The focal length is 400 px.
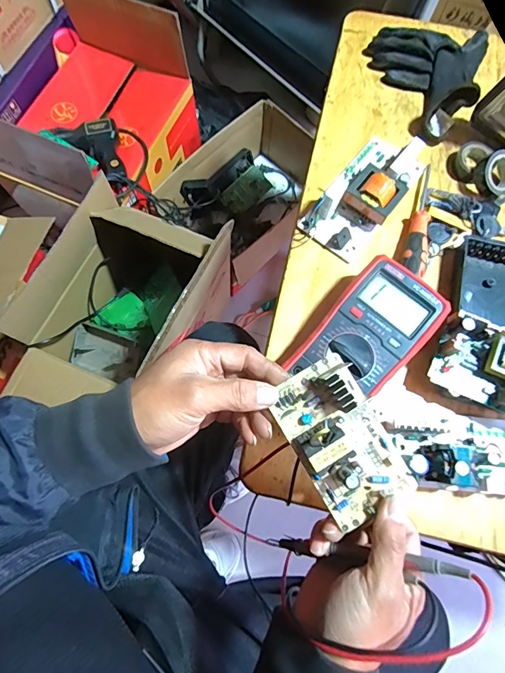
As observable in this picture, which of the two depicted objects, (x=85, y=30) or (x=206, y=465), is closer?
(x=206, y=465)

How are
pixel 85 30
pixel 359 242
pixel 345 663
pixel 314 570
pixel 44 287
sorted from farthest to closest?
pixel 85 30 > pixel 44 287 > pixel 359 242 > pixel 314 570 > pixel 345 663

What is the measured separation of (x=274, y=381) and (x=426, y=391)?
0.185 meters

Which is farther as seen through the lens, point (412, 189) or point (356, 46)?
point (356, 46)

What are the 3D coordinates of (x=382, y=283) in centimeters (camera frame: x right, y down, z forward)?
(13.0, -5.3, 39.6)

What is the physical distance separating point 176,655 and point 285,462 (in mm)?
186

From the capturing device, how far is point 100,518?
42.2 centimetres

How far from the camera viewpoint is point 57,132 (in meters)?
0.796

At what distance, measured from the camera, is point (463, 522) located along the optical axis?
380 mm

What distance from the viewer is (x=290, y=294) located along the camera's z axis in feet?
1.464

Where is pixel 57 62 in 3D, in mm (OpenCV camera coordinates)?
(-429, -605, 874)

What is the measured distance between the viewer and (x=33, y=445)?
27.4cm

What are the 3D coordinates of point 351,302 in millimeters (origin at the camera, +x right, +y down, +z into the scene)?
(97, -33, 387)

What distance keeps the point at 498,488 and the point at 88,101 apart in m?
1.052

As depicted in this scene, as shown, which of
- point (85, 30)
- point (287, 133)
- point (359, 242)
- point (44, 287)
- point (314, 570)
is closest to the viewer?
point (314, 570)

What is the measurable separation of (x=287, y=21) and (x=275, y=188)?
35.7 cm

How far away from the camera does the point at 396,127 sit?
509 millimetres

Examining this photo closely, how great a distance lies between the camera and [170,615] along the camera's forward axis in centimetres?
38.1

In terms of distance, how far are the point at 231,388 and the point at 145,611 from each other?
24.0 centimetres

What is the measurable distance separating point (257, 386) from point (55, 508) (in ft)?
0.574

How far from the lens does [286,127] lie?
3.438 ft

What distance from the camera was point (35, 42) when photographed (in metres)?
0.840

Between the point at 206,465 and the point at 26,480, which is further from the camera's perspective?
the point at 206,465
